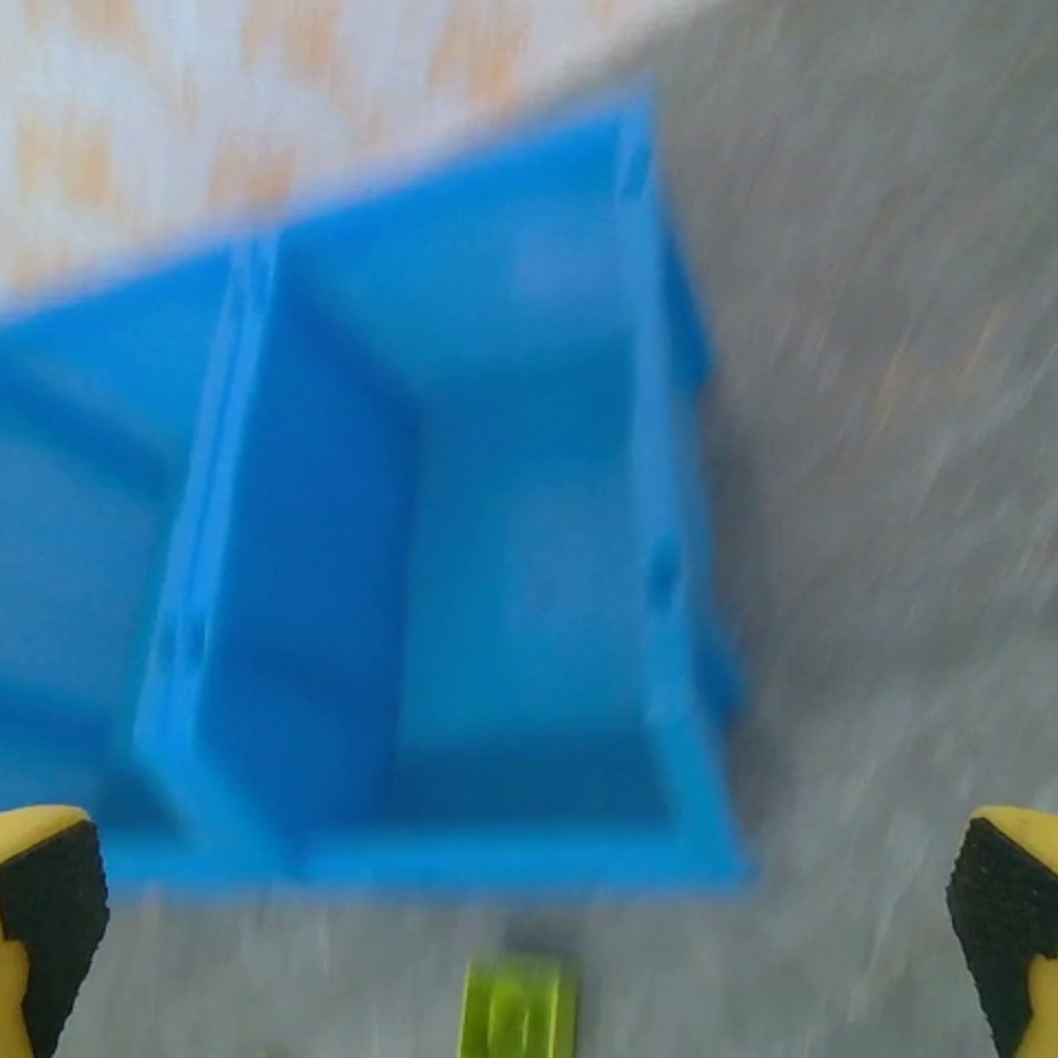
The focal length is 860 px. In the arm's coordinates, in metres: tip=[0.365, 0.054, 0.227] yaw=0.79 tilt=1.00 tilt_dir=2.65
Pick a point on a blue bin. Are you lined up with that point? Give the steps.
Blue bin: at (305, 574)
Where the gripper would land if lowered straight down: (802, 930)
Offset right in the image ≈ -0.147 m
Offset up in the image ≈ 0.115 m
Image right, in the arm's axes = (cos(yaw), sin(yaw)) = (cos(0.79), sin(0.79)) = (0.704, 0.710)
Image up, in the arm's axes = (-sin(yaw), cos(yaw)) = (-0.710, 0.704)
Move = offset right × image right + offset up × image up = -0.147 × (0.704, 0.710) + 0.115 × (-0.710, 0.704) = (-0.185, -0.023) m
Goal = tip + move = (0.365, 0.054) + (-0.185, -0.023) = (0.180, 0.031) m
Length of the move = √((-0.185)² + (-0.023)²) = 0.186 m
Lined up (within 0.02 m)? 0.186 ≥ 0.02, so no
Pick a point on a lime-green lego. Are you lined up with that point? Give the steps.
Lime-green lego: at (521, 1001)
Where the gripper would land if lowered straight down: (802, 930)
Offset right in the image ≈ -0.090 m
Offset up in the image ≈ -0.020 m
Image right, in the arm's axes = (cos(yaw), sin(yaw)) = (cos(0.79), sin(0.79)) = (0.704, 0.710)
Image up, in the arm's axes = (-sin(yaw), cos(yaw)) = (-0.710, 0.704)
Move = offset right × image right + offset up × image up = -0.090 × (0.704, 0.710) + (-0.020) × (-0.710, 0.704) = (-0.049, -0.078) m
Goal = tip + move = (0.365, 0.054) + (-0.049, -0.078) = (0.316, -0.024) m
Length of the move = √((-0.049)² + (-0.078)²) = 0.092 m
Lined up (within 0.02 m)? 0.092 ≥ 0.02, so no
